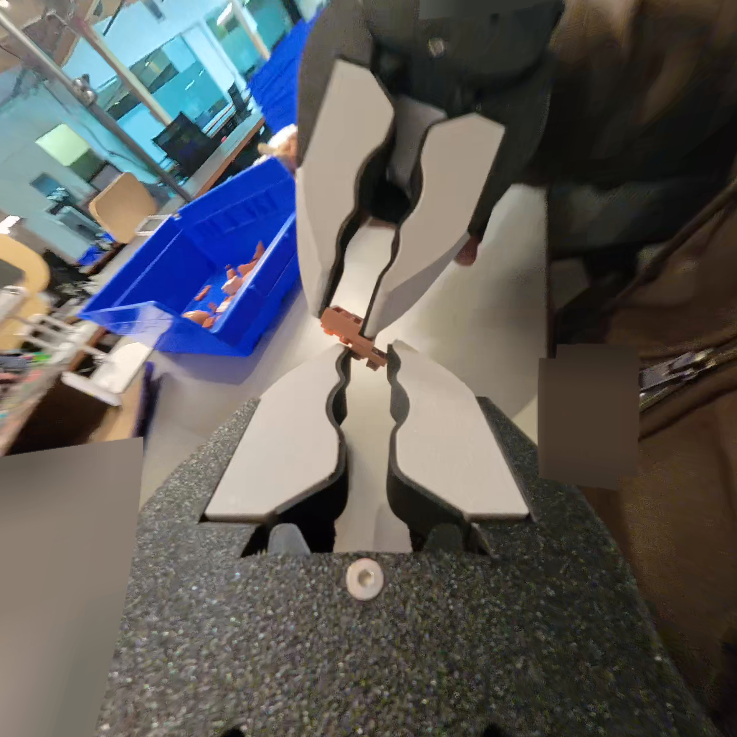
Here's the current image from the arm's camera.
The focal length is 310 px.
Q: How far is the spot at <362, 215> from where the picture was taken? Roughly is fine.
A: roughly 15 cm
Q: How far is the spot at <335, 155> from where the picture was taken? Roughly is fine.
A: roughly 11 cm
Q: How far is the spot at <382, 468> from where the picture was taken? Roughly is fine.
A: roughly 19 cm
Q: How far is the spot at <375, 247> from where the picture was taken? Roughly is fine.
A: roughly 33 cm
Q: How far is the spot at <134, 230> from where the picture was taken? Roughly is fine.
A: roughly 177 cm
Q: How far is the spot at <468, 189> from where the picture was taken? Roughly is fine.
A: roughly 12 cm
